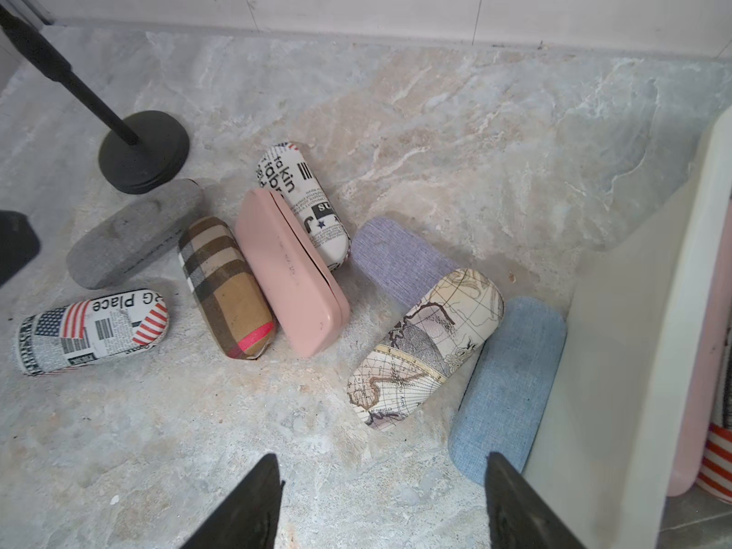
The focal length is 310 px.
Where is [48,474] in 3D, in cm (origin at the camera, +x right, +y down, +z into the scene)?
(-32.7, 19.2, 32.0)

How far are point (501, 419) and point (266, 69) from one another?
1.714 ft

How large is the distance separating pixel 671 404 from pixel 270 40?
0.597 meters

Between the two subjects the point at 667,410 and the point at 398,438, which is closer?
the point at 667,410

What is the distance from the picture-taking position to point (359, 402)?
10.92 inches

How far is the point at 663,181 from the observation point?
0.338 meters

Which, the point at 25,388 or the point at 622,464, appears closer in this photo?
the point at 622,464

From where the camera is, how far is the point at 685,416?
13.9cm

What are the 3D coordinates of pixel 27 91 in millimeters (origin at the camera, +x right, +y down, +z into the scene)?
(-537, -271, 530)

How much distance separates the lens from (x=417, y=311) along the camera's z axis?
0.268 metres

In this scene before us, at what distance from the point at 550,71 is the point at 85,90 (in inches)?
21.85

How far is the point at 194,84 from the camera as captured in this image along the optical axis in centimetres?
48.4

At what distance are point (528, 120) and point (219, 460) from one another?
50.2cm

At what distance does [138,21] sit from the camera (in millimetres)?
540

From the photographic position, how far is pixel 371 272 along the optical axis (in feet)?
1.047

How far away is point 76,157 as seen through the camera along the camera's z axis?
46.7 cm

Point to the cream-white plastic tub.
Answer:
(618, 308)

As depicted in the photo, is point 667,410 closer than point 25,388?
Yes
